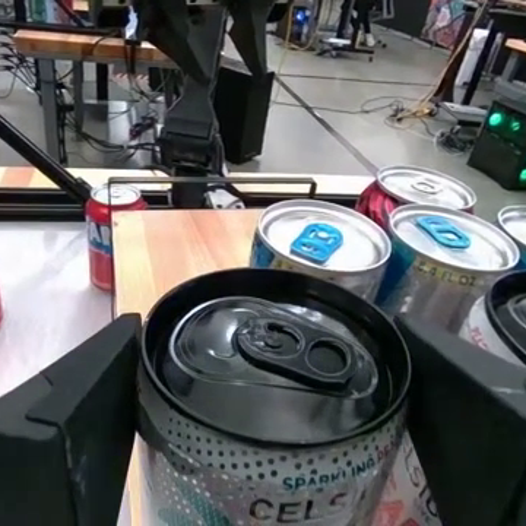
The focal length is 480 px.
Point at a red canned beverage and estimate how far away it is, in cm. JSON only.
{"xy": [406, 184], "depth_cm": 26.7}
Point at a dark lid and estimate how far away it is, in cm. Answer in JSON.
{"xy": [276, 355], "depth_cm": 9.2}
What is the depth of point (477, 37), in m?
4.162
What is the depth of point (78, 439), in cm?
6.4
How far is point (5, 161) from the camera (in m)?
2.553
